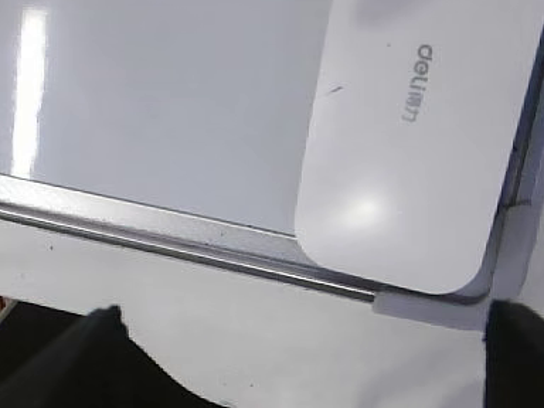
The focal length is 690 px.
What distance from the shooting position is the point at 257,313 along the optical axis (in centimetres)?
28.1

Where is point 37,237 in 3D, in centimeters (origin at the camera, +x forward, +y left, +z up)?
(29.8, 9.8, -1.4)

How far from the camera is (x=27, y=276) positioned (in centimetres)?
30.3

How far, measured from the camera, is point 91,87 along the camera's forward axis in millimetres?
269

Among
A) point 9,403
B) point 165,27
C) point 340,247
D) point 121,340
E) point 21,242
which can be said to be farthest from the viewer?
point 21,242

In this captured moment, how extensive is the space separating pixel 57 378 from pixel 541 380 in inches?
2.54

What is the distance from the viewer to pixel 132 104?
0.872 feet

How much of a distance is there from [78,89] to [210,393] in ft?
0.440

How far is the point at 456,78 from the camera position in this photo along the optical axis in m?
0.201

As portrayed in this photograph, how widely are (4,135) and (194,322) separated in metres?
0.106

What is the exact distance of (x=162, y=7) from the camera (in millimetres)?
256

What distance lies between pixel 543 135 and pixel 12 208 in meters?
0.204

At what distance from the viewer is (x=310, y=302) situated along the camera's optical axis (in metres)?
0.274

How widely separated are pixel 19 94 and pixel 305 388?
0.532ft

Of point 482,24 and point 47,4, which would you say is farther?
point 47,4

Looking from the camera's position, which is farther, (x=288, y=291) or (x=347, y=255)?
(x=288, y=291)

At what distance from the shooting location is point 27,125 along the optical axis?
0.279 meters

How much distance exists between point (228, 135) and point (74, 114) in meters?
0.062

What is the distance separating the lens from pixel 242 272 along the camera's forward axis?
0.260m

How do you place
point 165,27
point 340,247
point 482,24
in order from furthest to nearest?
1. point 165,27
2. point 340,247
3. point 482,24

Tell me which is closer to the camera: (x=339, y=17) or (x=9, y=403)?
(x=9, y=403)

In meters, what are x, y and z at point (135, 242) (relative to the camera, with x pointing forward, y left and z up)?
(0.271, 0.052, -0.015)

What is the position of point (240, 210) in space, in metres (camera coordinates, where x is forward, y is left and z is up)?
(0.262, 0.012, -0.002)
